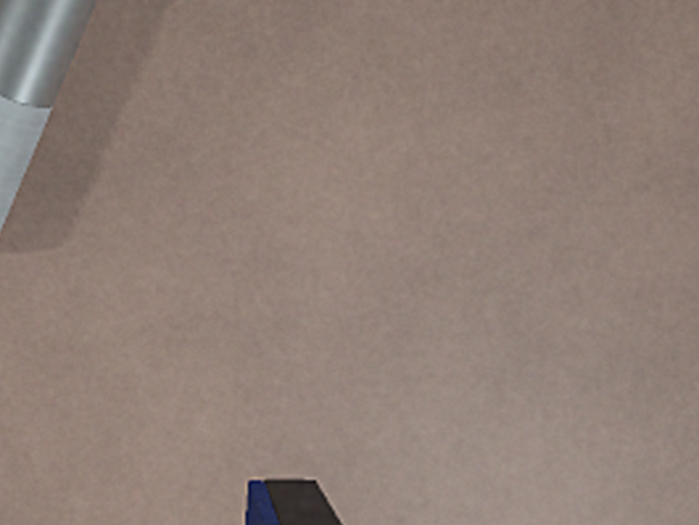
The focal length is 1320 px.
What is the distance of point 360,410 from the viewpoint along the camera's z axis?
0.31m

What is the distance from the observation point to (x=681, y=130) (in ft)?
0.99

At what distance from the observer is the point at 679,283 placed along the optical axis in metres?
0.32

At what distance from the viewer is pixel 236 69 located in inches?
10.85

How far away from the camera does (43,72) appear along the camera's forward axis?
9.71 inches
